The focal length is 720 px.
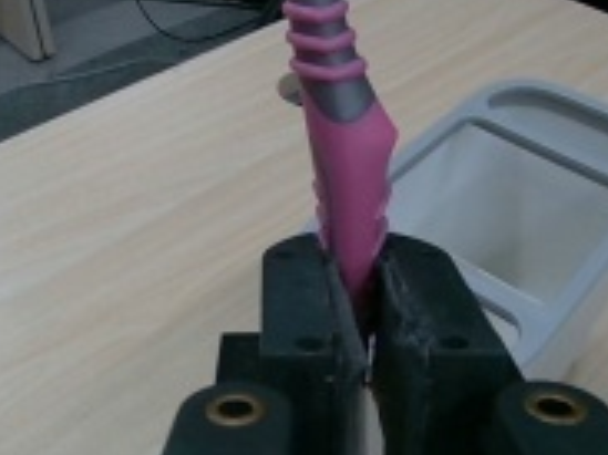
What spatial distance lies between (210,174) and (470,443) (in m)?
0.36

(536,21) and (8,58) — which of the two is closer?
(536,21)

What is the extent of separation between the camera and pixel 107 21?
1.86 metres

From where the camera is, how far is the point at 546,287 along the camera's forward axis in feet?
1.07

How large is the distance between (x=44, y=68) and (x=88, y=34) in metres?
0.17

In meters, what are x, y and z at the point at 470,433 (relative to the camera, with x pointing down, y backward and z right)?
(0.022, -0.076, 0.017)

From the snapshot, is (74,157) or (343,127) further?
(74,157)

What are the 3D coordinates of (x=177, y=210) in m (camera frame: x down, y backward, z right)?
(-0.009, -0.398, -0.070)

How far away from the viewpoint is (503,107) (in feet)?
0.94

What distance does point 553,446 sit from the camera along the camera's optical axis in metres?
0.06

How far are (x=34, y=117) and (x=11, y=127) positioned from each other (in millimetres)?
54

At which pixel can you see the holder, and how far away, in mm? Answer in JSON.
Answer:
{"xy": [533, 200], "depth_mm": 294}

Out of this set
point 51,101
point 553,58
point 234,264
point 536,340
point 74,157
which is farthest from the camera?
point 51,101

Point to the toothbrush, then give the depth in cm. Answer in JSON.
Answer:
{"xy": [350, 177], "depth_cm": 9.4}

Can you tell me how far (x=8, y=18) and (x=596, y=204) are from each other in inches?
67.40

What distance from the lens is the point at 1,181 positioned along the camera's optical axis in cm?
41.2

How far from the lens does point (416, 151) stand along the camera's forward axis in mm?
258

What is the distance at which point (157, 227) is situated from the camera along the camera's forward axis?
1.273ft

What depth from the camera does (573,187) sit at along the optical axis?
266mm
